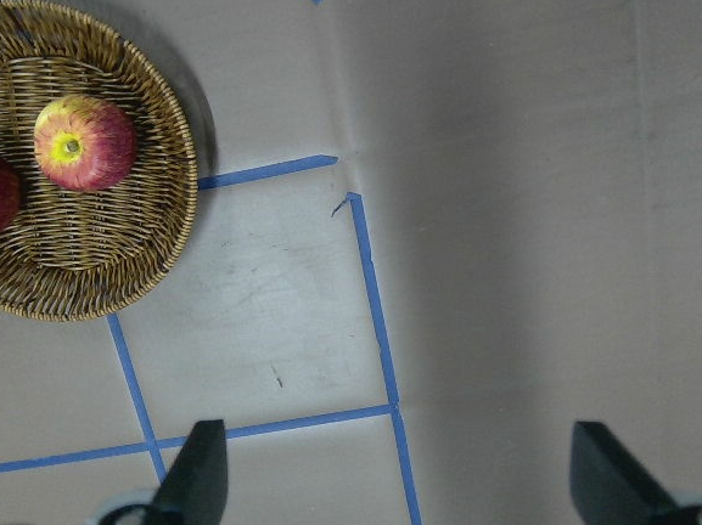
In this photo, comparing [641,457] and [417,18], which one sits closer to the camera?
[417,18]

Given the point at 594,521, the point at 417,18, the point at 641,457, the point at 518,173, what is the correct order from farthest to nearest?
1. the point at 641,457
2. the point at 518,173
3. the point at 417,18
4. the point at 594,521

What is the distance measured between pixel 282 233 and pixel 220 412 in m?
0.189

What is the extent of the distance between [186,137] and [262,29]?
0.343 ft

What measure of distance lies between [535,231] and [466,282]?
0.239ft

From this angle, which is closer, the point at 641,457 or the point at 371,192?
the point at 371,192

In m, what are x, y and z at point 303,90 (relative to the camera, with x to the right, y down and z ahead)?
(-0.038, -0.139, 0.454)

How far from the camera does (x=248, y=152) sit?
47.1cm

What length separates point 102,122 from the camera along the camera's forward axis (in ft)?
1.343

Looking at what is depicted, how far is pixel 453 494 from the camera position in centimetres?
56.4

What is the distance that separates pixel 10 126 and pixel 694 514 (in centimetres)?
52.4

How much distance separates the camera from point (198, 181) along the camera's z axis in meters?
0.479

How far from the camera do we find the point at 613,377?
0.525m

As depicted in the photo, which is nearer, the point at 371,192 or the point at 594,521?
the point at 594,521

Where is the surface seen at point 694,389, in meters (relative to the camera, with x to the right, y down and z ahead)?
(0.317, 0.117, 0.527)

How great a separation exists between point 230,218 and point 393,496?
1.040 feet

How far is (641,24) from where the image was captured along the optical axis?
0.432 metres

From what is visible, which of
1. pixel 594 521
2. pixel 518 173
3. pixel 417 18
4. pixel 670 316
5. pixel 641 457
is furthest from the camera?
pixel 641 457

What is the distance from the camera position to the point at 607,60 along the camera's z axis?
44.1 cm

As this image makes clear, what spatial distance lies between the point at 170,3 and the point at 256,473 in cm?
43.2

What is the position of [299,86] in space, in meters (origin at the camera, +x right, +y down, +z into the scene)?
(-0.041, -0.141, 0.453)

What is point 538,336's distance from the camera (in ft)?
1.684

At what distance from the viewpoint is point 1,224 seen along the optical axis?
0.456m
